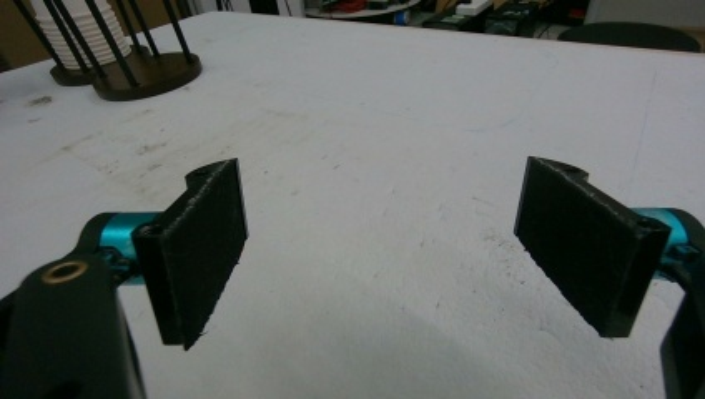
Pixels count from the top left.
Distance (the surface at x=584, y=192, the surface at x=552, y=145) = 15.5cm
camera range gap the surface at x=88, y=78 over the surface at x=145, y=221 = 31.5cm
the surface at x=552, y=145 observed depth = 21.8cm
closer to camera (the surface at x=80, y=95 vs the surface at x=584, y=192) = the surface at x=584, y=192
